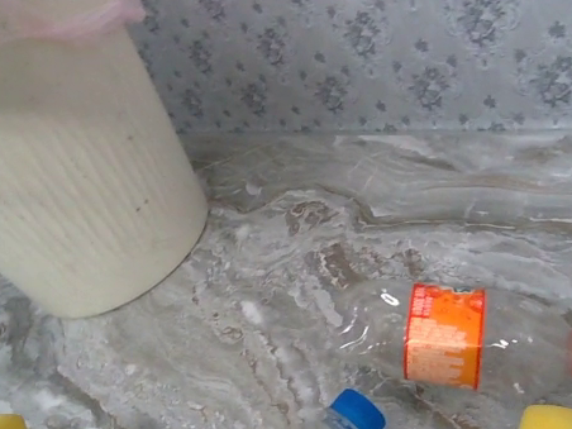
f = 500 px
Prompt: Is the measured width of the orange-label bottle above 3 centimeters? Reply YES or NO.
Response: YES.

Prompt: Which lateral direction should the orange-label bottle be displaced in so that it is horizontally centred in the frame, the camera remaining stationary?
Response: Left.

